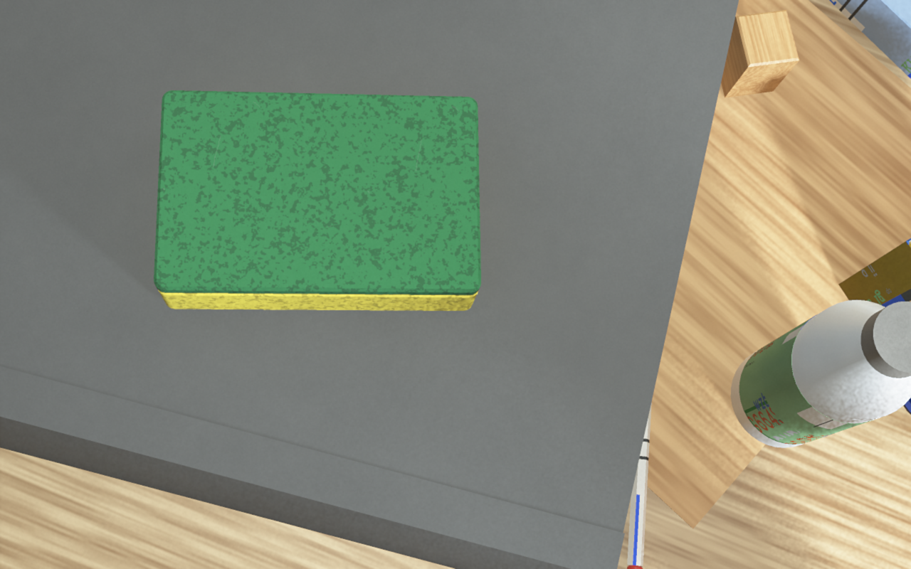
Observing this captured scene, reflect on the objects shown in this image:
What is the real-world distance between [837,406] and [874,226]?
178 millimetres

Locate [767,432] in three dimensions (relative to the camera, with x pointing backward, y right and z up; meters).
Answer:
(-0.645, 0.158, -0.075)

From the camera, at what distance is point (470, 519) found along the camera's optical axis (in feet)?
1.42

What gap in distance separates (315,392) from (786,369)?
0.821 ft

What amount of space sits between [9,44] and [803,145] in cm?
43.5

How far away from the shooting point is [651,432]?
26.07 inches

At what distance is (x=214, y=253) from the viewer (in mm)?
416

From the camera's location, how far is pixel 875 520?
0.66 meters

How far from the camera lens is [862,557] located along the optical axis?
65.7cm

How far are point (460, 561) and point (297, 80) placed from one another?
22.7cm

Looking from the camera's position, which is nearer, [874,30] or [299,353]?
[299,353]

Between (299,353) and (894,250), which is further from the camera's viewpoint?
(894,250)

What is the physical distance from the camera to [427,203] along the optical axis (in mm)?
427

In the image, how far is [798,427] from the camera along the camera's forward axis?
2.005 feet

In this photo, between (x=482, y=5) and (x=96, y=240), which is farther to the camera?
(x=482, y=5)

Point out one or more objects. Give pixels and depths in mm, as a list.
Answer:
- bottle [826,374]: 554 mm
- block [759,54]: 671 mm

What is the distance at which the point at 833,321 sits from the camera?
0.56 meters

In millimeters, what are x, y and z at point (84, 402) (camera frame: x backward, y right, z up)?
(-430, -126, -40)
